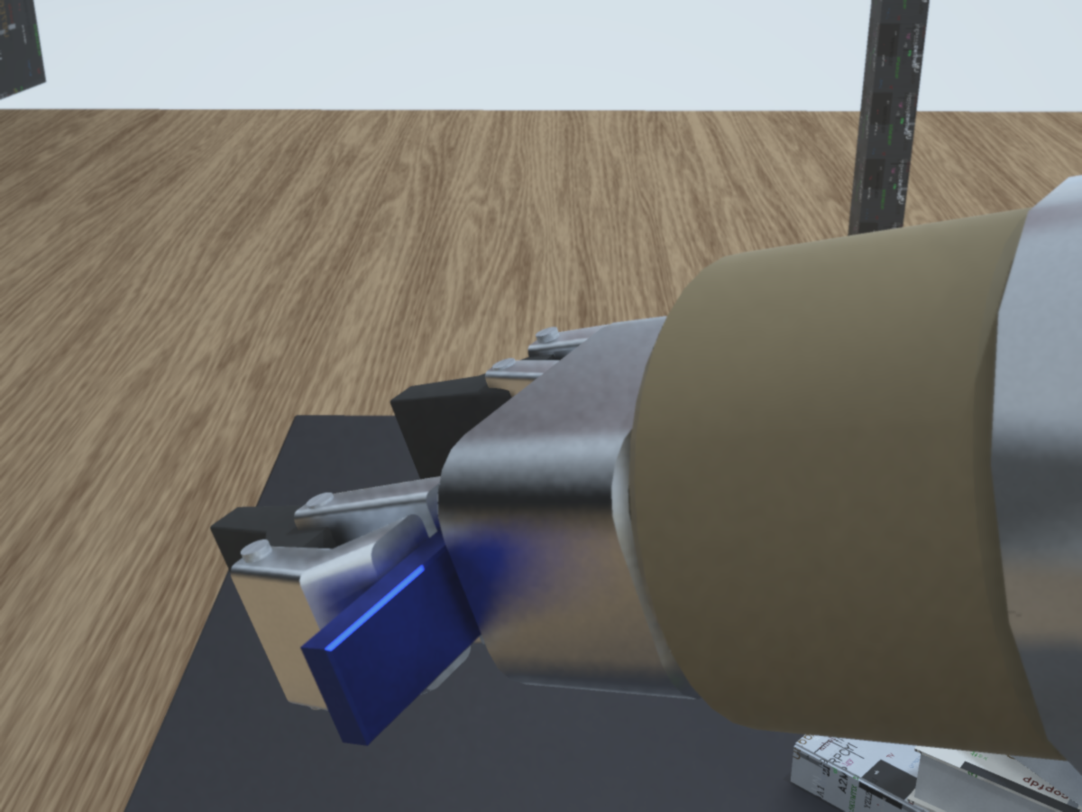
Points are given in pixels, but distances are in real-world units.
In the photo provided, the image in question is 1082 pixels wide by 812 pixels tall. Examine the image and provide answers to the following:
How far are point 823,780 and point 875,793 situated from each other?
0.071 feet

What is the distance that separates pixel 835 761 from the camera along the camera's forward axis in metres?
0.48

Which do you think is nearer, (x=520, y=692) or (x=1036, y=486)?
(x=1036, y=486)

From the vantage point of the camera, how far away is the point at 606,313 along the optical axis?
277.5cm

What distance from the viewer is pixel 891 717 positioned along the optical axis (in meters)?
0.16

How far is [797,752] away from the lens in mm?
494

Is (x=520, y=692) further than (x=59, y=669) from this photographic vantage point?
No

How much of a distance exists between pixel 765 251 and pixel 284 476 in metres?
0.57

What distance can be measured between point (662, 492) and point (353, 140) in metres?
4.12

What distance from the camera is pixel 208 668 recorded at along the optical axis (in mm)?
566

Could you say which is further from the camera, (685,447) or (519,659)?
(519,659)

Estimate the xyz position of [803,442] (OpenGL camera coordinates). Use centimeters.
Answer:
(3.1, -0.4, -15.5)

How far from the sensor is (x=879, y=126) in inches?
60.80

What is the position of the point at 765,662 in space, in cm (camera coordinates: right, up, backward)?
(2.8, -3.2, -16.5)

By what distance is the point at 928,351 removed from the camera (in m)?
0.15

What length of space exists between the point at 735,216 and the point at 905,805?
9.927 feet

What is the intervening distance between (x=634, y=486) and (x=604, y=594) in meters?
0.02

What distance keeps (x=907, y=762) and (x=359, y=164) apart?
356.3 centimetres

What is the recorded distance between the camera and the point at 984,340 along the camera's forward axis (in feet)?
0.48

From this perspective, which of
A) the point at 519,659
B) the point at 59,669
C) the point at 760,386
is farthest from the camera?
the point at 59,669

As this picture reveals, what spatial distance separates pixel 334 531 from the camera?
21.1cm

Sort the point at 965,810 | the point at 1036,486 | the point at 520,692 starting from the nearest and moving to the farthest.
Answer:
the point at 1036,486
the point at 965,810
the point at 520,692

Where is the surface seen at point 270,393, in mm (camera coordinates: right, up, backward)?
(-491, 22, -2406)
